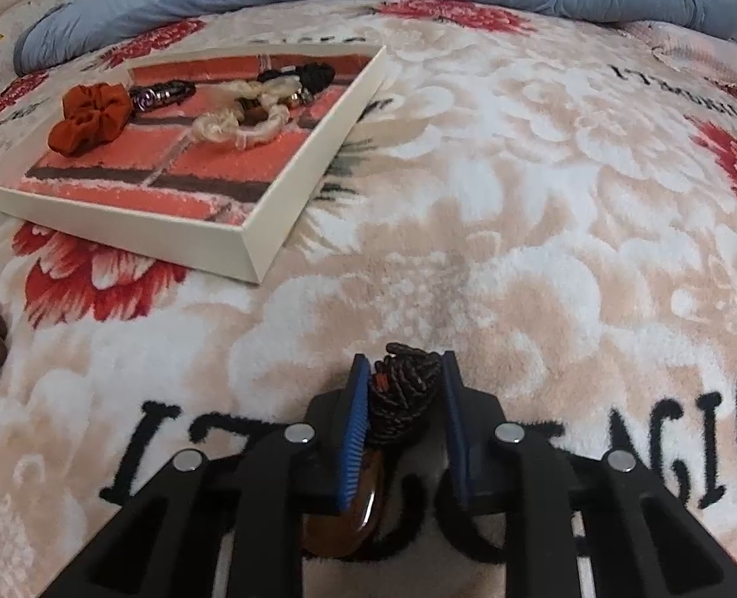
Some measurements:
Input: Can you tell me whether pixel [414, 534] or pixel [87, 174] is closer to the camera? Reply in plain English.
Output: Of the two, pixel [414, 534] and pixel [87, 174], the one nearest the camera is pixel [414, 534].
Input: Please report the distance between the lens and pixel [110, 238]. Give it in millimetres. A rough figure will do. Reply in plain English.
Output: The distance from the camera to pixel [110, 238] comes out to 169 millimeters.
Input: what is the distance from camera to pixel [341, 166] minus the distance to pixel [632, 429]
Give it in millimetres. A rough figure will do. Reply in plain English.
Output: The depth gap between pixel [632, 429] and the farther pixel [341, 166] is 106 millimeters.
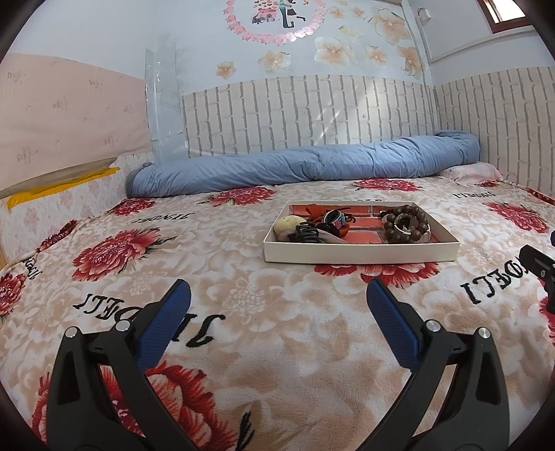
Input: Can you tell me whether pixel [269, 273] or pixel [334, 333] is closer to the camera? Reply in plain English.
Output: Of the two, pixel [269, 273] and pixel [334, 333], the one nearest the camera is pixel [334, 333].
Input: Please report the distance between the lens and pixel [245, 318]. Give it in millimetres. A rough figure will do. Reply in plain English.
Output: The distance from the camera to pixel [245, 318] comes out to 228 millimeters.
